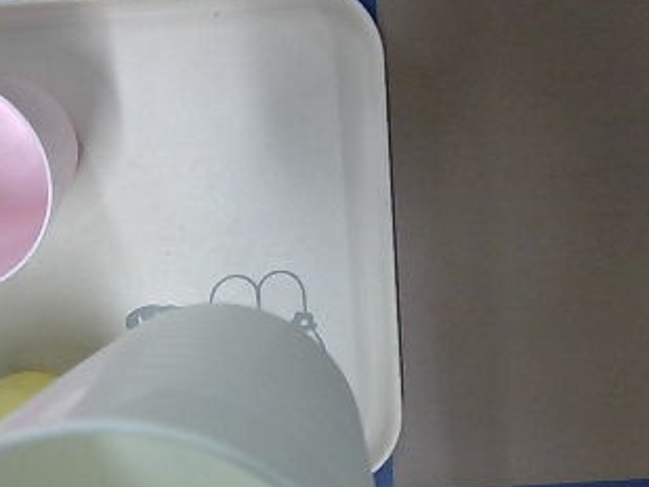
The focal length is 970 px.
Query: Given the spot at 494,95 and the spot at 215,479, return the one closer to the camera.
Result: the spot at 215,479
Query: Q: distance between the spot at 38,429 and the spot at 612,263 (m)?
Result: 0.337 m
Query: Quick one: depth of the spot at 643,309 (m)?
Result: 0.430 m
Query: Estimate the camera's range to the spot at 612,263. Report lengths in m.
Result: 0.424 m
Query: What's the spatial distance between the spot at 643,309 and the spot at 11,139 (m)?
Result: 0.280 m
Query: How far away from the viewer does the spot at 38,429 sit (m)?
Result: 0.130 m
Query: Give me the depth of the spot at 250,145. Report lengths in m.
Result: 0.407 m
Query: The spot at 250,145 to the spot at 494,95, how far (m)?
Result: 0.104 m
